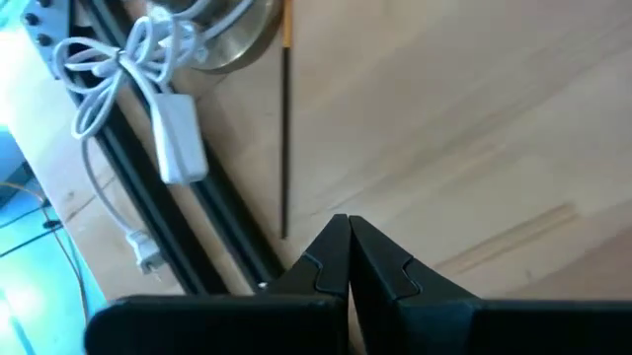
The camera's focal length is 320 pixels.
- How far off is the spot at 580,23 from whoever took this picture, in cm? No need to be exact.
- 16 centimetres from the camera.
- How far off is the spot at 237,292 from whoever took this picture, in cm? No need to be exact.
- 23 centimetres from the camera.
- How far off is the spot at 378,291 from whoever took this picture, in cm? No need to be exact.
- 7 centimetres from the camera.
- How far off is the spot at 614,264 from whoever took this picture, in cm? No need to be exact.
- 17 centimetres from the camera.
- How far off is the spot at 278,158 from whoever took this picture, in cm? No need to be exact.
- 22 centimetres from the camera.
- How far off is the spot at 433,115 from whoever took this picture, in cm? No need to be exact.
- 19 centimetres from the camera.
